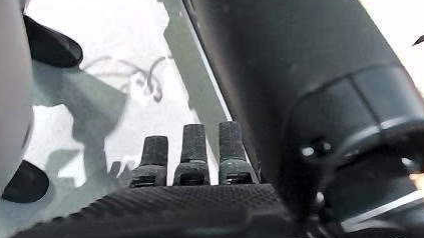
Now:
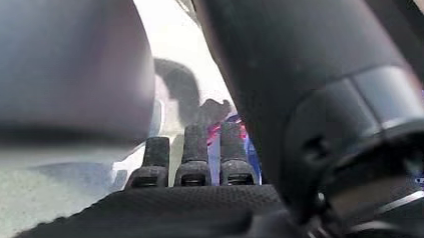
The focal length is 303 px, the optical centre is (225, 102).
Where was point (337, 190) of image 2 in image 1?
on the gripper
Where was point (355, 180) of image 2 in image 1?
on the gripper
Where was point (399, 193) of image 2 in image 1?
on the gripper
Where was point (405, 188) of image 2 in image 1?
on the gripper
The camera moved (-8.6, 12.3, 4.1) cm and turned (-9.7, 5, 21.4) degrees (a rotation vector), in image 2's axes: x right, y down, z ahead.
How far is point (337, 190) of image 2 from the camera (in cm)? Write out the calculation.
In image 1: it moves with the camera, so can't triangulate
Estimated depth ≈ 5.8 cm
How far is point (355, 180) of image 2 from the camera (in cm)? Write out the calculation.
In image 1: it moves with the camera, so can't triangulate
Estimated depth ≈ 5.8 cm
